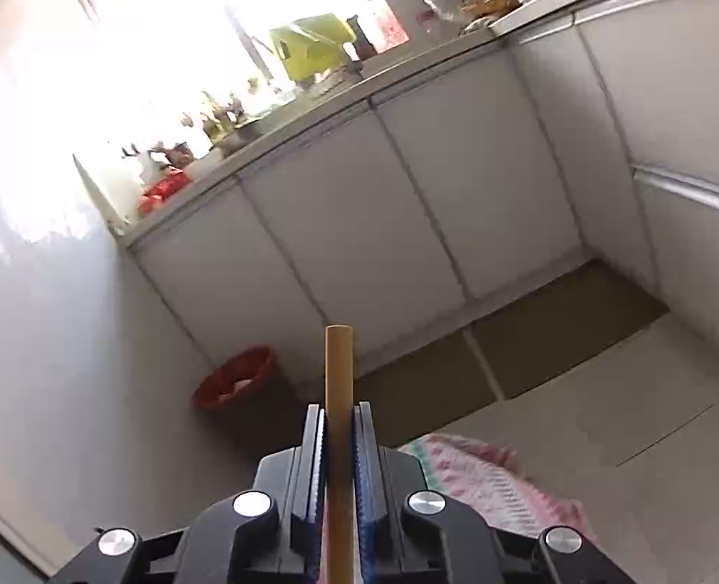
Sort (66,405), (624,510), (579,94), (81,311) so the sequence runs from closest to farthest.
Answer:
(624,510)
(66,405)
(579,94)
(81,311)

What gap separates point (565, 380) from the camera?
2.999ft

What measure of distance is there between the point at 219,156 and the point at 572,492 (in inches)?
51.95

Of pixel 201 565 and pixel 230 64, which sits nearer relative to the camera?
pixel 201 565

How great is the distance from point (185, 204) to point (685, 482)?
1.300m

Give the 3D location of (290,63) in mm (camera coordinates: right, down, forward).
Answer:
(-214, -737, 1265)

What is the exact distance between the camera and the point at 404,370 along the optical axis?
1.291m

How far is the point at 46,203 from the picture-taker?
87.1cm

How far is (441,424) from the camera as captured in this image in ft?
3.317

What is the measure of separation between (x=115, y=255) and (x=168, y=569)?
1.221 m

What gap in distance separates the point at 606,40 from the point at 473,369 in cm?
85.7

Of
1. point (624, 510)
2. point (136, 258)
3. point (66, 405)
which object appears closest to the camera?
point (624, 510)

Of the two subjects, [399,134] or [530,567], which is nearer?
[530,567]

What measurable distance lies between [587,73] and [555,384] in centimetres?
67.6

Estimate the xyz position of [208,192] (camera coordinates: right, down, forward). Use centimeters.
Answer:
(-40.0, -27.0, 110.6)

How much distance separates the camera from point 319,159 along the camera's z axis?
42.89 inches

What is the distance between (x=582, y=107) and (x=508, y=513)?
80.4 cm

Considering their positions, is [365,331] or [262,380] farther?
[365,331]

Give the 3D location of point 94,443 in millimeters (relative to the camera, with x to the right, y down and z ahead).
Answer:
(-529, 299, 723)

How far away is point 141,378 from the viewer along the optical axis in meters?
0.972

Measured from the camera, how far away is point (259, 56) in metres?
1.523

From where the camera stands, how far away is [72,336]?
31.56 inches

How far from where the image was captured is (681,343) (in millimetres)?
785
